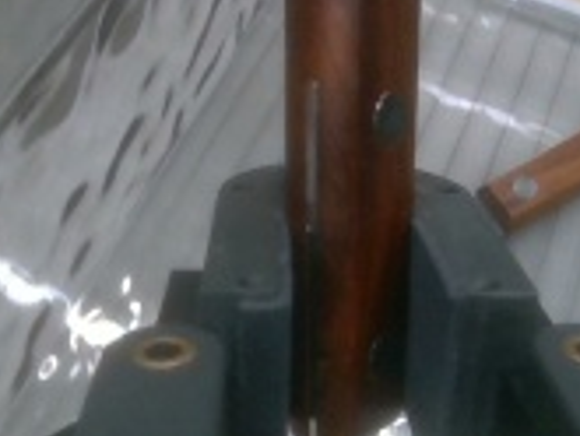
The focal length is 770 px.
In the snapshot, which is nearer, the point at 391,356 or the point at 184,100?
the point at 391,356

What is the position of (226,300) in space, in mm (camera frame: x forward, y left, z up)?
(75, 6, -8)

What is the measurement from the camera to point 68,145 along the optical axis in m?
0.146

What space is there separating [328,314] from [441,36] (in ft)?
0.540

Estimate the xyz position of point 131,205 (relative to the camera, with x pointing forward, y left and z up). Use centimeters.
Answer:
(19.0, 3.9, 0.3)

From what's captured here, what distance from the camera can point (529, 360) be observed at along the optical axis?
7.1 cm

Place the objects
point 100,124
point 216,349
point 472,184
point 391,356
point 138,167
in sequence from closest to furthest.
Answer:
point 216,349 → point 391,356 → point 100,124 → point 138,167 → point 472,184

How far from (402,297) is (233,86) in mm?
140

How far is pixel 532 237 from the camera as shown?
204 mm

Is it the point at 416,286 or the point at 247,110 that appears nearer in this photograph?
the point at 416,286

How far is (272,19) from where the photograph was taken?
0.753 ft

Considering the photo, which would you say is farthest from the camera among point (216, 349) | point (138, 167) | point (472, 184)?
point (472, 184)

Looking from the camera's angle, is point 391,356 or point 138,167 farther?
point 138,167

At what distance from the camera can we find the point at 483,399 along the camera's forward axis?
77mm

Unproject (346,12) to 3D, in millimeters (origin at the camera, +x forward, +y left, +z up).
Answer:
(77, -6, 21)

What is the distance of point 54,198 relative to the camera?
0.149 metres

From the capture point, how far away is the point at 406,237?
0.286 feet

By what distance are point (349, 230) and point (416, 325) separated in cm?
1.3

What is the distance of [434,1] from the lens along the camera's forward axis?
0.776 feet

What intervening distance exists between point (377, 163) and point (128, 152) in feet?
0.342

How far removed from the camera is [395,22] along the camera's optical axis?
7.8 centimetres
